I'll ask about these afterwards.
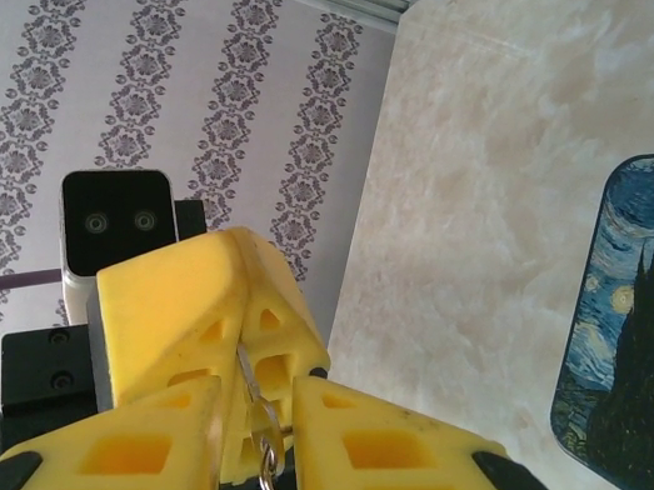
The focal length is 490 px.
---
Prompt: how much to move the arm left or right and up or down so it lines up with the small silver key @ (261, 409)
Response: Approximately 1mm to the right and 14mm down.

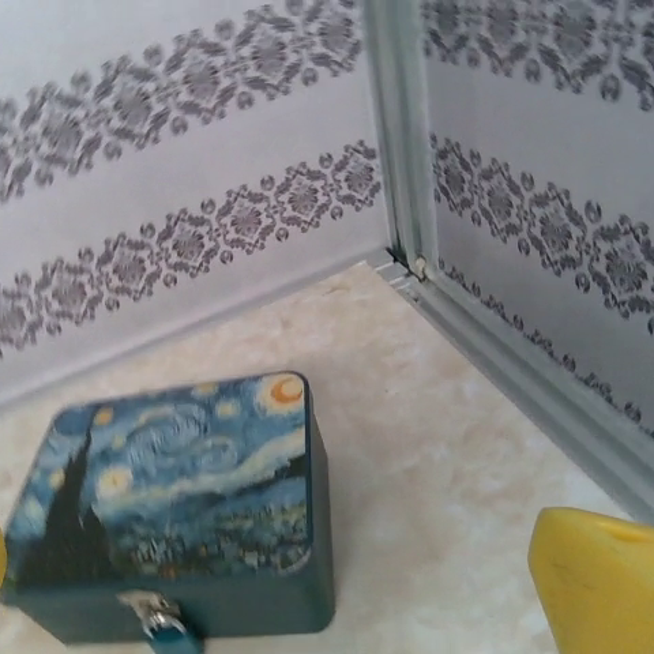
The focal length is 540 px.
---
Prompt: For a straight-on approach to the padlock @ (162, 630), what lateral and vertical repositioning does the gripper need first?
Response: 53mm to the left and 187mm down in the gripper's frame.

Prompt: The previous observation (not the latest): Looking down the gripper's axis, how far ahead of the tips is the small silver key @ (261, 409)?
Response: About 10mm.

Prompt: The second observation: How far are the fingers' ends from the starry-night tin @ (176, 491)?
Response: I estimate 206mm.

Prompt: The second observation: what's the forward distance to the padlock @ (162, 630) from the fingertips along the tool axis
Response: Roughly 113mm.

